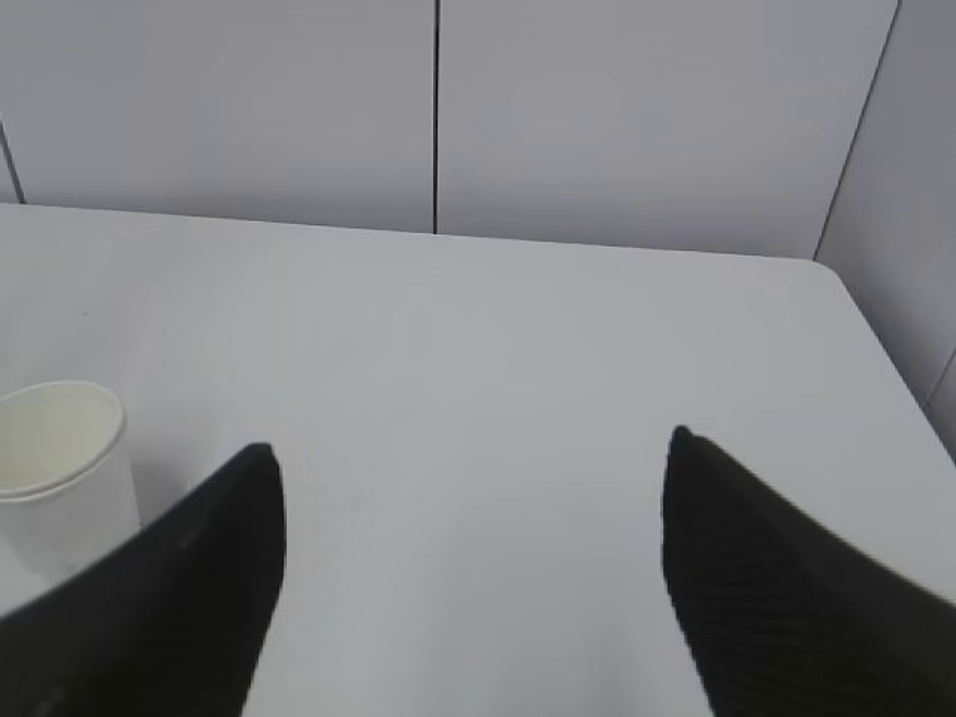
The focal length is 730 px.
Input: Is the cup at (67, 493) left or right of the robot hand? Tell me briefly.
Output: To bring the tool in line with the cup at (67, 493), nudge it left.
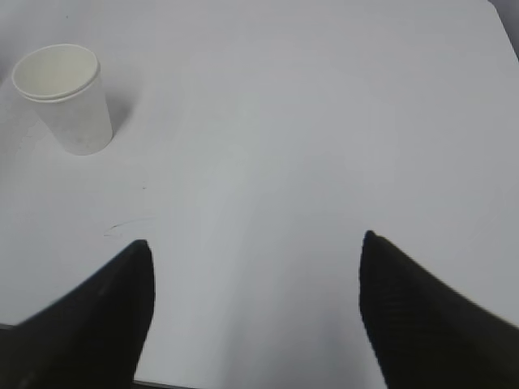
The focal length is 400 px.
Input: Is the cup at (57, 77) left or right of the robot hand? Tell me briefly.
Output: To bring the tool in line with the cup at (57, 77), nudge it left.
